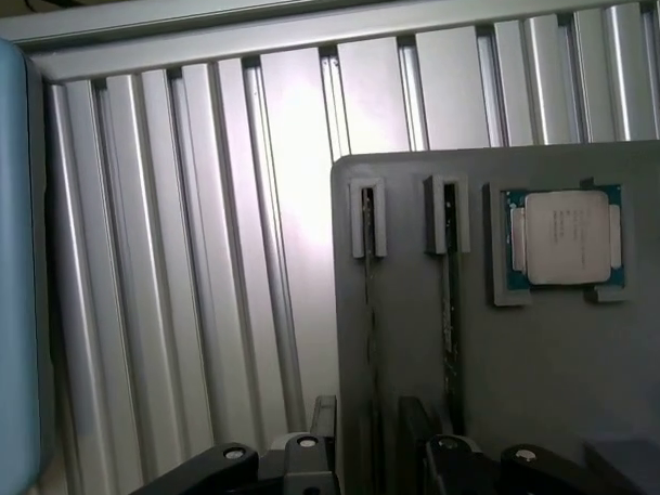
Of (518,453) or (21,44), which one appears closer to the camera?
(518,453)

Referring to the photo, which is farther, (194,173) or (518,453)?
(194,173)

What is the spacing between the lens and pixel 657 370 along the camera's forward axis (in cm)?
20.1

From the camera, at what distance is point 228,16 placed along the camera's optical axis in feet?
0.720

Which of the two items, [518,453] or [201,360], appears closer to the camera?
[518,453]

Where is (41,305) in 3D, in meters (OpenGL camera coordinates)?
(-0.134, -0.027, -0.197)

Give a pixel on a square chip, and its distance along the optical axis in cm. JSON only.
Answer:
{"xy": [564, 238], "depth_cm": 18.9}

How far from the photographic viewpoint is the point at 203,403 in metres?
0.219

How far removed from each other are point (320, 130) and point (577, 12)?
141 millimetres

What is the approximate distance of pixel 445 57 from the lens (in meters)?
0.212

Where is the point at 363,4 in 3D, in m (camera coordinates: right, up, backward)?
(0.018, 0.127, -0.222)

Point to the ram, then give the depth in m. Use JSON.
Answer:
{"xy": [367, 298], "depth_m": 0.203}

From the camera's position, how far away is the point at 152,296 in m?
0.220

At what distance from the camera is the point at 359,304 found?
8.19 inches

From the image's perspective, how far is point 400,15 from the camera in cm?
21.4

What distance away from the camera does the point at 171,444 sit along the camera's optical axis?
0.220 metres

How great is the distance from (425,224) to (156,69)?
0.158m

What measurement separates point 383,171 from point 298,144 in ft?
0.148

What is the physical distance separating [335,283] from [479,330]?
0.241 ft
